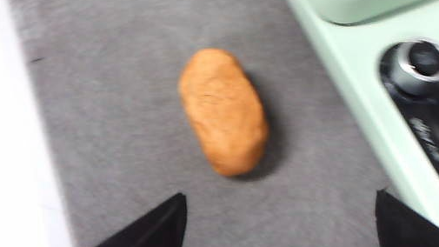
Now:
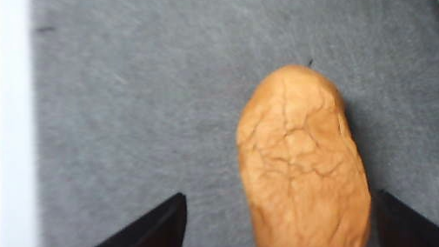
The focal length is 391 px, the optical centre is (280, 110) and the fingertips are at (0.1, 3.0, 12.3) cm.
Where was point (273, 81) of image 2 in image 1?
[196, 57]
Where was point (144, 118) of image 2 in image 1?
[117, 103]
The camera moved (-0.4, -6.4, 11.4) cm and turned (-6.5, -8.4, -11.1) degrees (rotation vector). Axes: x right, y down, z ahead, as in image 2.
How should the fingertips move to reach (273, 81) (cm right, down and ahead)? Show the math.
Same point in image 1: (196, 57)
Lens distortion: small
Corrected for the turn = (196, 57) rotated by (6.5, 8.4, 11.1) degrees = (269, 3)
Disparity in y = 3 − 81 = -78 px
Pixels from centre = 3 − 110 = -107 px
Depth = (focal length × move down − pixels from centre × move ahead) / disparity = (391 × (-6.4) − (-107) × 11.4) / (-78) = (-2502.4 − (-1219.8)) / (-78) = -1282.6 / (-78) = 16.4 cm
Right of the camera = (x − centre x) × depth / focal length = (273 − 280) × 16.4 / 391 = -0.3 cm
Down from the camera = (y − centre y) × depth / focal length = (81 − 110) × 16.4 / 391 = -1.2 cm
From the fingertips = (right, down, depth) − fingertips = (-0.3, -1.2, 16.4) − (0.1, 3.0, 12.3) = (-0.4, -4.2, 4.1) cm
Would closing now pinch that exact spot? no
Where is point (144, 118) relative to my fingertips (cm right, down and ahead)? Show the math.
Same point in image 1: (117, 103)
Lens distortion: small
Corrected for the turn = (117, 103) rotated by (6.5, 8.4, 11.1) degrees = (187, 35)
Disparity in y = 35 − 118 = -83 px
Pixels from centre = 35 − 110 = -75 px
Depth = (focal length × move down − pixels from centre × move ahead) / disparity = (391 × (-6.4) − (-75) × 11.4) / (-83) = (-2502.4 − (-855)) / (-83) = -1647.4 / (-83) = 19.8 cm
Right of the camera = (x − centre x) × depth / focal length = (144 − 280) × 19.8 / 391 = -6.9 cm
Down from the camera = (y − centre y) × depth / focal length = (118 − 110) × 19.8 / 391 = 0.4 cm
From the fingertips = (right, down, depth) − fingertips = (-6.9, 0.4, 19.8) − (0.1, 3.0, 12.3) = (-7.0, -2.6, 7.5) cm
Would closing now pinch that exact spot? no
